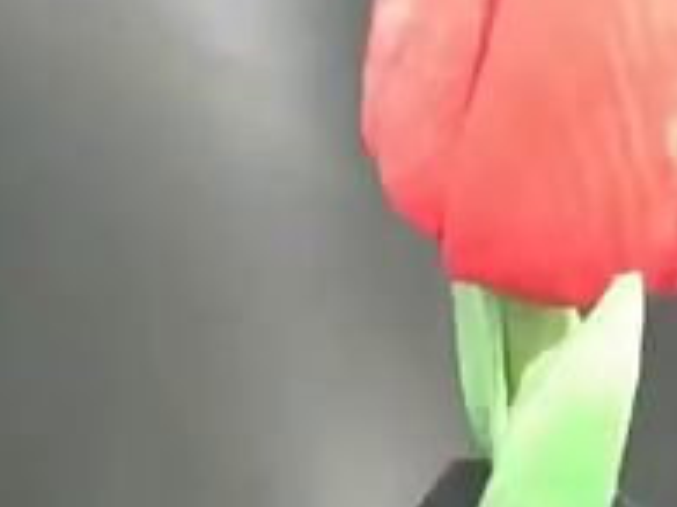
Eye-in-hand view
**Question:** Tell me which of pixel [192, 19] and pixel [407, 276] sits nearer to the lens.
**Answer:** pixel [407, 276]

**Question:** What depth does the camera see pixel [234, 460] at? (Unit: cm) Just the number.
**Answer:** 27.2

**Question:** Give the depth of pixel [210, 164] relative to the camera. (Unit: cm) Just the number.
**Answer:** 30.6

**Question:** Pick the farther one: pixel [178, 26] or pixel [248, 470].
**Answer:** pixel [178, 26]

